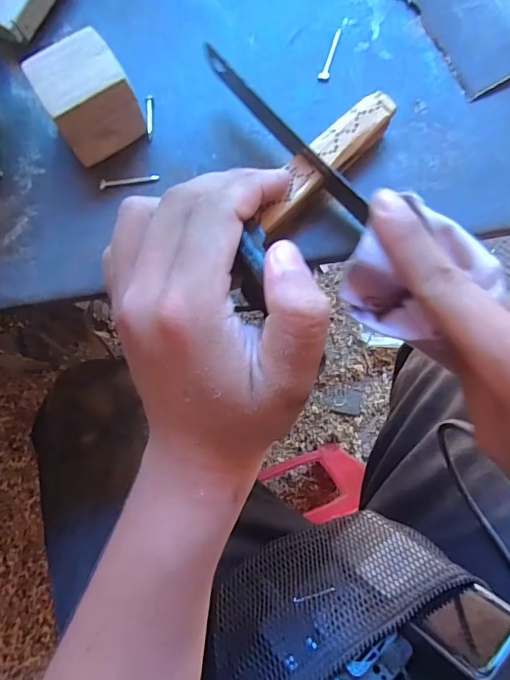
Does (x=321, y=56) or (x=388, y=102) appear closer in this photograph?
(x=388, y=102)

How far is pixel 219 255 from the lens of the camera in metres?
0.16

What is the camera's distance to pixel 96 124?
20.9 cm

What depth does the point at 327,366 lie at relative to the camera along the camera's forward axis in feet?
2.98

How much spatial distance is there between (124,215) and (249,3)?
157mm

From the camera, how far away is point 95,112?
20.5cm

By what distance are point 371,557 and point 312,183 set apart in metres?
0.27

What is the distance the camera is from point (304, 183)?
20.1 centimetres

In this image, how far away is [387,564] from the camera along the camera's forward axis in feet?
1.02

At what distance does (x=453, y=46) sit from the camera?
222 mm

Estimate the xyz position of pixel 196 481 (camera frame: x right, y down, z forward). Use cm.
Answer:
(-2.6, 6.2, 19.0)

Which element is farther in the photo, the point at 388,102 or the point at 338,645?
the point at 338,645

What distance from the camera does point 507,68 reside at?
21.3 cm

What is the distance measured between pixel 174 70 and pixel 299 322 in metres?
0.18

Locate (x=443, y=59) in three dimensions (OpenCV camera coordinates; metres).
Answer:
(0.097, -0.144, 0.223)

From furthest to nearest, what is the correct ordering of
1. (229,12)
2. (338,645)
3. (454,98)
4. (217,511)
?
(338,645)
(229,12)
(454,98)
(217,511)

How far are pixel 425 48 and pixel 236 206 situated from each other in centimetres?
14.9

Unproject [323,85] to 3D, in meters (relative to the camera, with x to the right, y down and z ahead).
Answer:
(0.036, -0.133, 0.227)

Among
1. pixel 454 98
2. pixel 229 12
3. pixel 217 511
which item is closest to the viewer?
pixel 217 511

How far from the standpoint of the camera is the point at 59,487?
394 mm

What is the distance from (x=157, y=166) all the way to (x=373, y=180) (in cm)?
11.0

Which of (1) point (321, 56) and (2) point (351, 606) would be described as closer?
(1) point (321, 56)

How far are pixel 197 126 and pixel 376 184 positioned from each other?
0.325 feet
